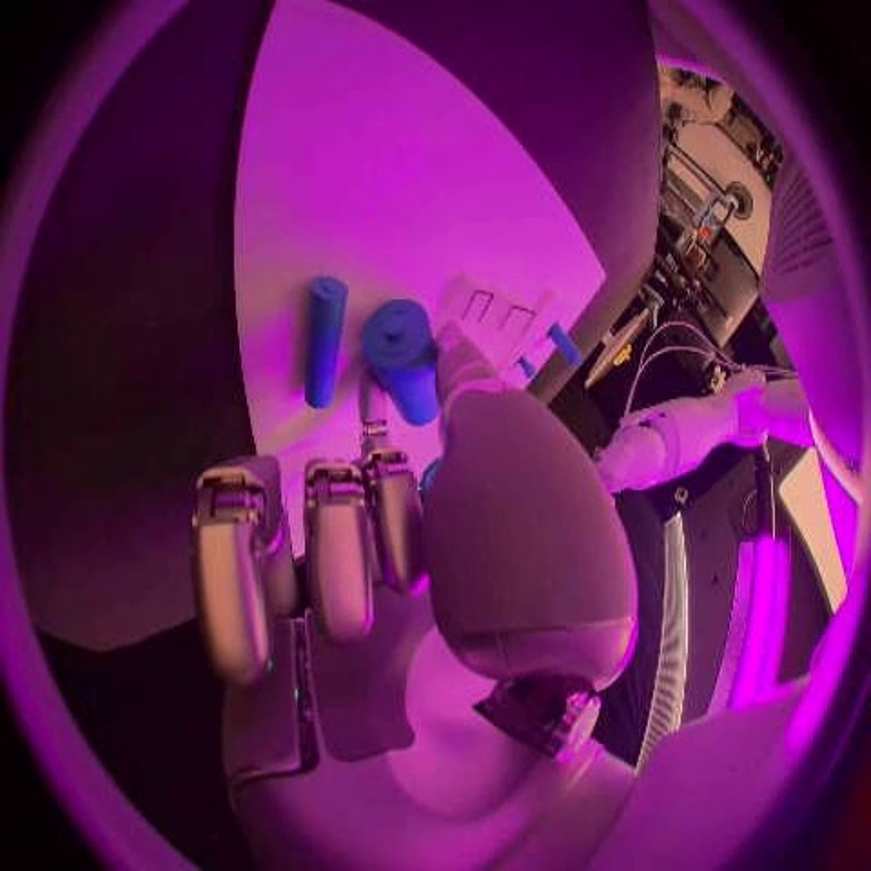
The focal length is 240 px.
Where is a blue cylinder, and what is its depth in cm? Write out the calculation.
Location: (323, 338)
Edges: (312, 406), (331, 277)
Size in the image = √((331 - 312)² + (406 - 277)²) = 130 px
Actual size ≈ 4.8 cm
Distance = focal length × actual size / size in the image = 240 × 4.8 / 130 = 8.9 cm
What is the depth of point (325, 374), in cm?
9.7
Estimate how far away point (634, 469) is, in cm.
32.8
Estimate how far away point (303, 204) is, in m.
0.060
